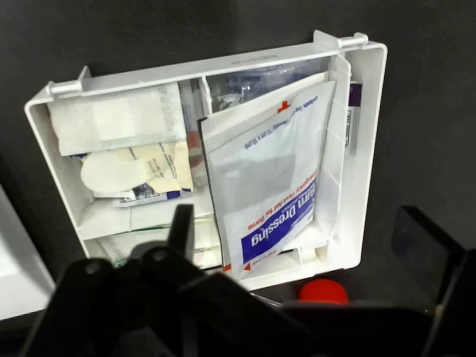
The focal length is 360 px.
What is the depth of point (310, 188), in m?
0.291
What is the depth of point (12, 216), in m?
0.283
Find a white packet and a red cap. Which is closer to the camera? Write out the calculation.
White packet: pixel (263, 163), depth ≈ 24.8 cm
Red cap: pixel (324, 291), depth ≈ 39.2 cm
Depths: 24.8 < 39.2
Closer to the camera: white packet
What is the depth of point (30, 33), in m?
0.229
